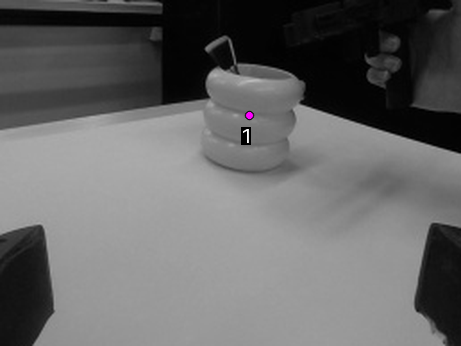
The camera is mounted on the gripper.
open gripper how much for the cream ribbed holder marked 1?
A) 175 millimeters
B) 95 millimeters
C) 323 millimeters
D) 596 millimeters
B)
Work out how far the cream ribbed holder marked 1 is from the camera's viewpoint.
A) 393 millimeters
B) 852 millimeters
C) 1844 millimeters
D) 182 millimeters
A)
